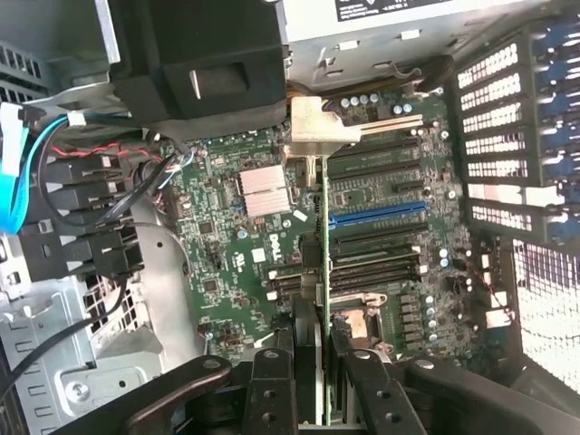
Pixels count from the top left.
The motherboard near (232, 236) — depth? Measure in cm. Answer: It's 35.2 centimeters away.
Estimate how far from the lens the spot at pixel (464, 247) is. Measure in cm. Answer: Roughly 35.8 centimeters from the viewpoint.
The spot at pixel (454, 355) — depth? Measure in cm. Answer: Its depth is about 37.4 centimeters.
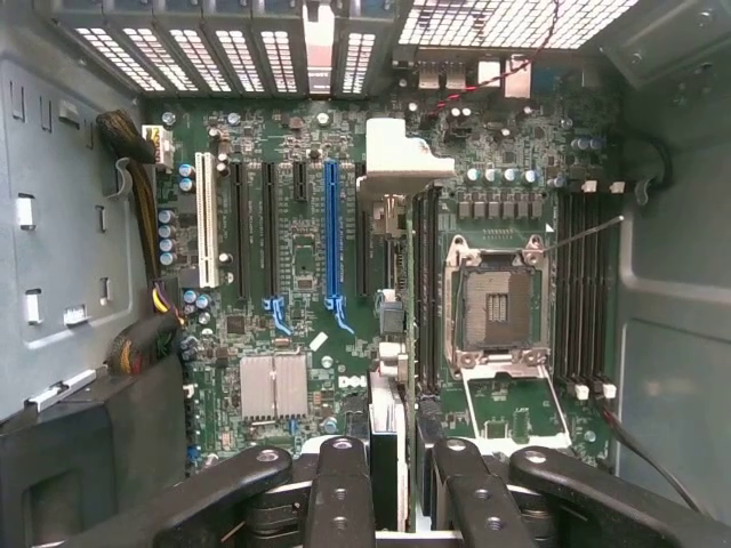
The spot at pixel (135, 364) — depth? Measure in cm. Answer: It's 23.6 centimeters away.
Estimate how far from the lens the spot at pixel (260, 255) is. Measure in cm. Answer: Roughly 30.3 centimeters from the viewpoint.
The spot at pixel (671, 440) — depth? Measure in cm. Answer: Its depth is about 27.9 centimeters.
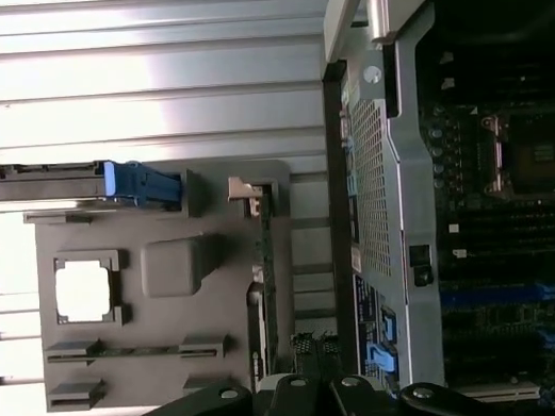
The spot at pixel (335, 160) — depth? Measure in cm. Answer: It's 34.9 centimeters away.
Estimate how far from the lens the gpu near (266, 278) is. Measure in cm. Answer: Roughly 28.8 centimeters from the viewpoint.
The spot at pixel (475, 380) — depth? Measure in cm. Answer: Its depth is about 33.8 centimeters.
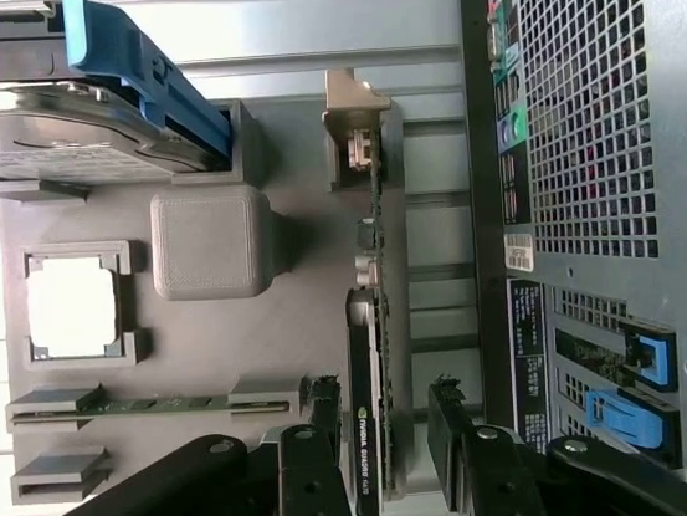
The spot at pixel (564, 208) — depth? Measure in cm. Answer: It's 18.1 centimeters away.
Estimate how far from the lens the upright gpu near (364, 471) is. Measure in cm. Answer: Roughly 19.5 centimeters from the viewpoint.
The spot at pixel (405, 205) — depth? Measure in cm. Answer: Its depth is about 26.9 centimeters.
